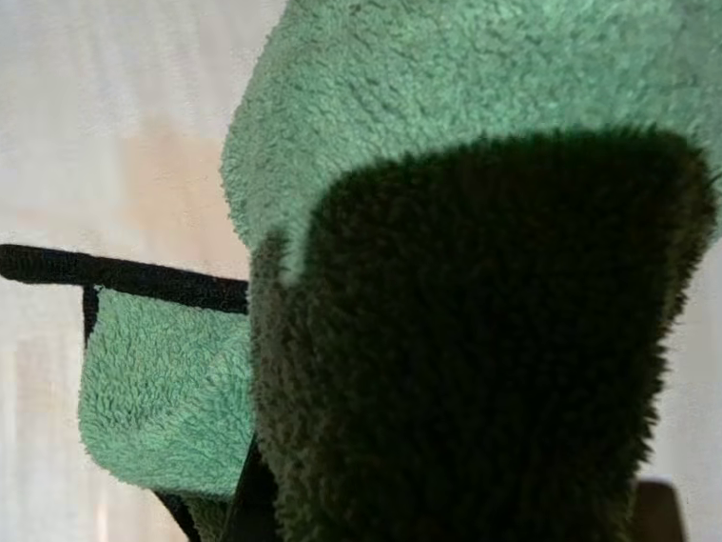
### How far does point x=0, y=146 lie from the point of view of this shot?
165 millimetres

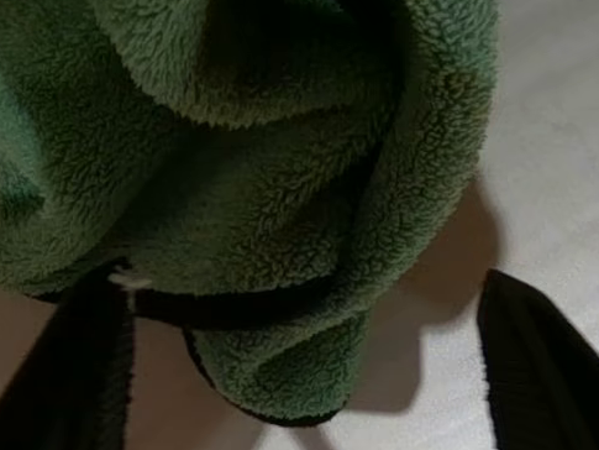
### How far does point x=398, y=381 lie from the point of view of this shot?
205 millimetres

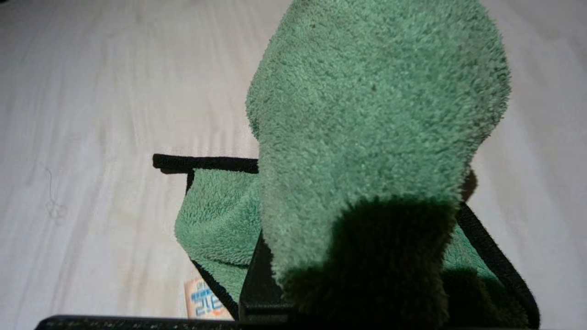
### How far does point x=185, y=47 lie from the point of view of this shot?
221 millimetres

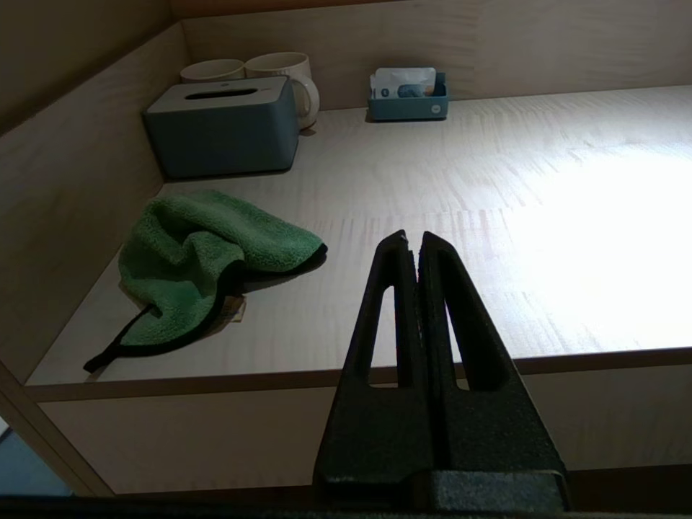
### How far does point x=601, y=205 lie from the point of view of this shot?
470 millimetres

